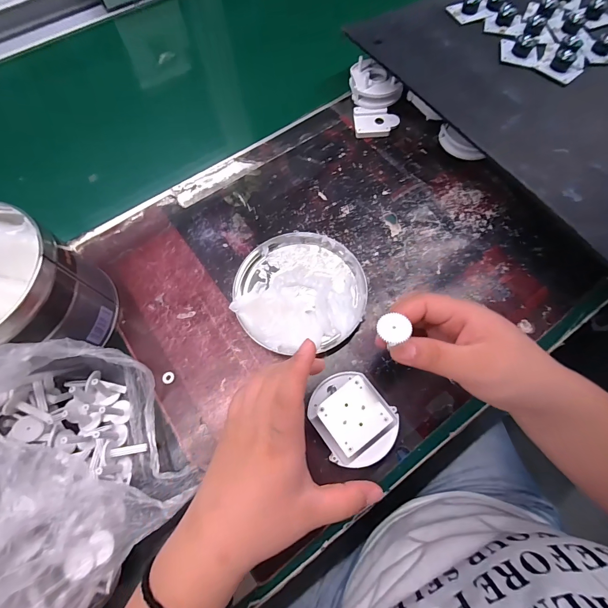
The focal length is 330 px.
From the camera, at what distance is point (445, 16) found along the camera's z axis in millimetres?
422

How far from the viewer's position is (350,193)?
1.237ft

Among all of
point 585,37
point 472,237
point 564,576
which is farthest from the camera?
point 585,37

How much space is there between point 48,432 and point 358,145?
1.413ft

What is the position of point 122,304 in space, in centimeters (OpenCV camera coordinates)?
(-18.5, 0.1, 33.4)

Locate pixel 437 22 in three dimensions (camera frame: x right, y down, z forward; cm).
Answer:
(16.9, -35.7, 41.4)

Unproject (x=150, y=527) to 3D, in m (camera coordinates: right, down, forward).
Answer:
(-0.112, 0.163, 0.238)

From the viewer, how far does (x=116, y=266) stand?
349 millimetres

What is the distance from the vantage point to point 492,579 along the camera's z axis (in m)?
0.219

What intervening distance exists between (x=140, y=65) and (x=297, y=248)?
1.921ft

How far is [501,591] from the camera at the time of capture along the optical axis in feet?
0.684

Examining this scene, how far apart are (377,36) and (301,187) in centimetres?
20.4

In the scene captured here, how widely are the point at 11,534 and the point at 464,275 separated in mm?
409

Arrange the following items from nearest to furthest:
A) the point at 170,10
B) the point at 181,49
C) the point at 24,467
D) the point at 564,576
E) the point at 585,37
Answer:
the point at 564,576 < the point at 24,467 < the point at 585,37 < the point at 170,10 < the point at 181,49

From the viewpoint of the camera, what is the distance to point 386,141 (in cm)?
40.8

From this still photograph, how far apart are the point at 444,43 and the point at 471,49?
0.103 ft

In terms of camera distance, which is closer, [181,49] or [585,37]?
[585,37]

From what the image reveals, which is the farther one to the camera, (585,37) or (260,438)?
(585,37)

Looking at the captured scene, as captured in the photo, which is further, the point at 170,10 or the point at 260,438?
the point at 170,10

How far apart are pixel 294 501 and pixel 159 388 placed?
6.62 inches

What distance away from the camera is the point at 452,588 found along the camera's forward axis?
0.759ft

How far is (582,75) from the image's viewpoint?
37.1 centimetres

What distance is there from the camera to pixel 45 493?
0.233m
